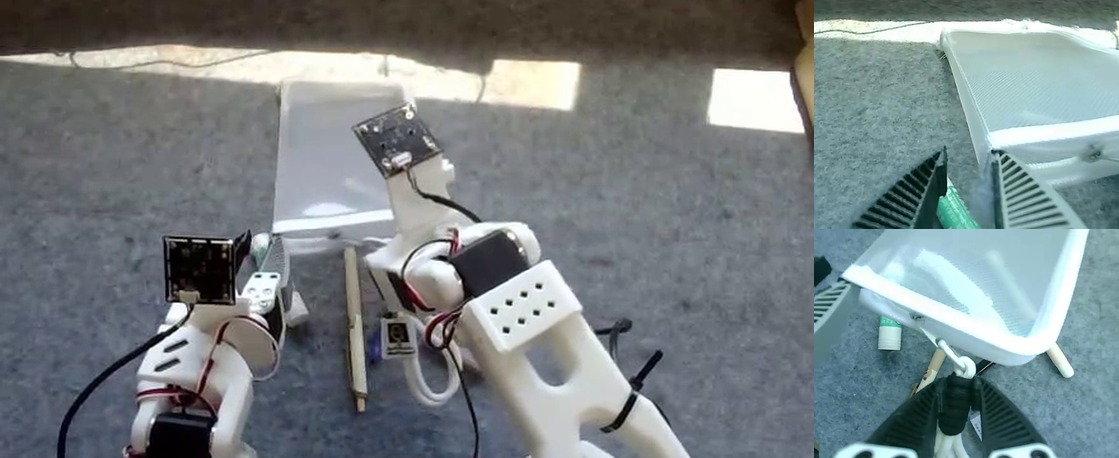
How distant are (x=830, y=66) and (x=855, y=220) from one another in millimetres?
246

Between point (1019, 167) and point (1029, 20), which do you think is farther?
point (1029, 20)

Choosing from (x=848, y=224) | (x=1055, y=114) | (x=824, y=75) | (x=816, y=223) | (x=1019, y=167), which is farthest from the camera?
(x=824, y=75)

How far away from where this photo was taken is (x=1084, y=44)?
307 mm

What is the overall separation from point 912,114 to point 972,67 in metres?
0.075

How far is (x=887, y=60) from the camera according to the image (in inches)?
11.86

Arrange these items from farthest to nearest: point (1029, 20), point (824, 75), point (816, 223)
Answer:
point (1029, 20) > point (824, 75) > point (816, 223)

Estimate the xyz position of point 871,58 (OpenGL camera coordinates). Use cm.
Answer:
(-9.8, 5.7, -30.2)

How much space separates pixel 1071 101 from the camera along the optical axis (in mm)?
254

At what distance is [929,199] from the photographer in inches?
3.91

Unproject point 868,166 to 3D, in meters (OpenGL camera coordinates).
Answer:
(-0.074, -0.039, -0.221)

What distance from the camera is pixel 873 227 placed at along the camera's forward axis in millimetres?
83

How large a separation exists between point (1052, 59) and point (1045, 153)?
0.616 feet

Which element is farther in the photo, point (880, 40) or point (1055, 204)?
point (880, 40)

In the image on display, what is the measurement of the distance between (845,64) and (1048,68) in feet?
0.657

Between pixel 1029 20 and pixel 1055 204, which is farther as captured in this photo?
pixel 1029 20

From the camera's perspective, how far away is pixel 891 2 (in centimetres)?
37.3

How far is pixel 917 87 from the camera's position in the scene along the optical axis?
278 mm

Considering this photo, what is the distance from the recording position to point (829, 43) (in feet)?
1.039

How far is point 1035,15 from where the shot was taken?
0.365 m

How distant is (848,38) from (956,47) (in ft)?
0.402

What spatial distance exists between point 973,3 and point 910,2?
0.267 ft

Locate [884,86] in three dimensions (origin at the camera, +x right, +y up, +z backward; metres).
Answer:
(-0.077, 0.026, -0.277)
